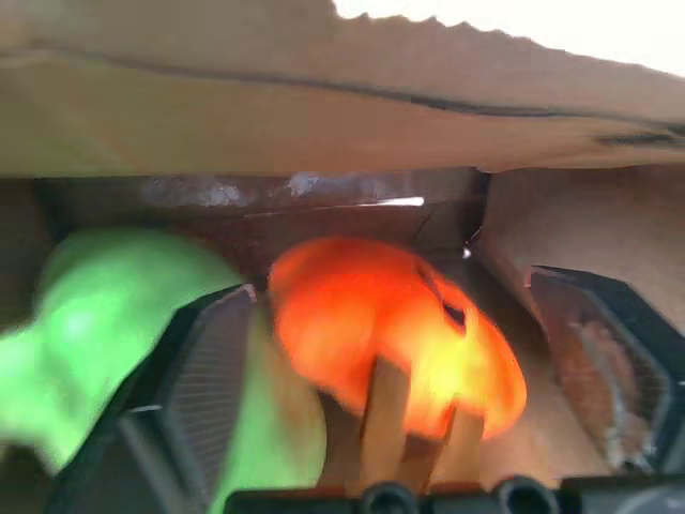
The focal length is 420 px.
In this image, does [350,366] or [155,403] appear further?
[350,366]

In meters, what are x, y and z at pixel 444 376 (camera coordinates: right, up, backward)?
(0.034, -0.038, -0.137)

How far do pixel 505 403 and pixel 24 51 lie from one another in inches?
6.15

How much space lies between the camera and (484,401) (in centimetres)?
13.9

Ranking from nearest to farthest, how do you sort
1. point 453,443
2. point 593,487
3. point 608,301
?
1. point 593,487
2. point 608,301
3. point 453,443

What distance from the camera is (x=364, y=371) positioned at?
12.9 cm

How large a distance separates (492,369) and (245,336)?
0.088 metres

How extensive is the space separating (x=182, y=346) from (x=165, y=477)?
21 mm

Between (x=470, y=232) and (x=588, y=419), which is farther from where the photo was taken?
(x=470, y=232)

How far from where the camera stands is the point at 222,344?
0.279 ft

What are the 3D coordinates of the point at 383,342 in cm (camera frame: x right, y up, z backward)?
(1.4, -2.6, -13.4)

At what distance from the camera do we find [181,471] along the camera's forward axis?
0.217 ft

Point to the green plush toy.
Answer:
[95,344]

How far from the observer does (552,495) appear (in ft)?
0.195

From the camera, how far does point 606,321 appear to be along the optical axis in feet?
0.242

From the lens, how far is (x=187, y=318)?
0.272 feet

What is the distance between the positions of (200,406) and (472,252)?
210 millimetres

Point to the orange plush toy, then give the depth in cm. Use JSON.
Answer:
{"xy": [395, 332], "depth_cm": 13.8}

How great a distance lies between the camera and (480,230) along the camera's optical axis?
255 mm
